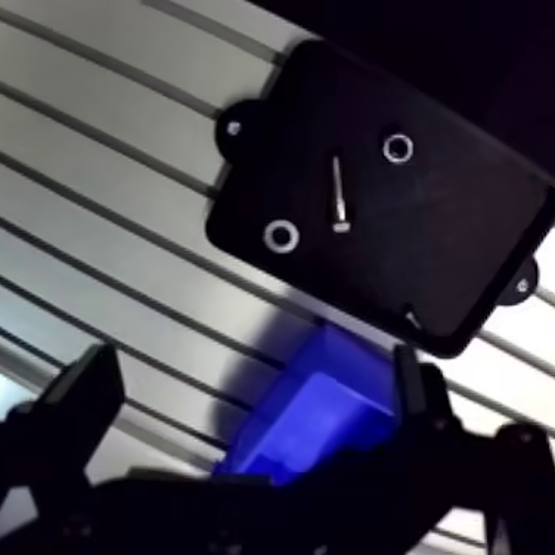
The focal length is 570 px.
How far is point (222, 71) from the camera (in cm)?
33.3
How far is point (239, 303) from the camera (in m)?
0.404
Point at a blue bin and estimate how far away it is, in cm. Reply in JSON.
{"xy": [323, 411], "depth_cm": 44.4}
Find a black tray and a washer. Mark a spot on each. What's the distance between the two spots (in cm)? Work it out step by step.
Black tray: at (455, 213), depth ≈ 36.9 cm
Washer: at (279, 247), depth ≈ 37.6 cm
Difference across the image ≈ 11.9 cm
Depth difference = 37.6 - 36.9 = 0.7 cm
Distance = √(difference across the image² + depth difference²) = √(11.9² + 0.7²) = 11.9 cm
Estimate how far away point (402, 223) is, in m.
0.373
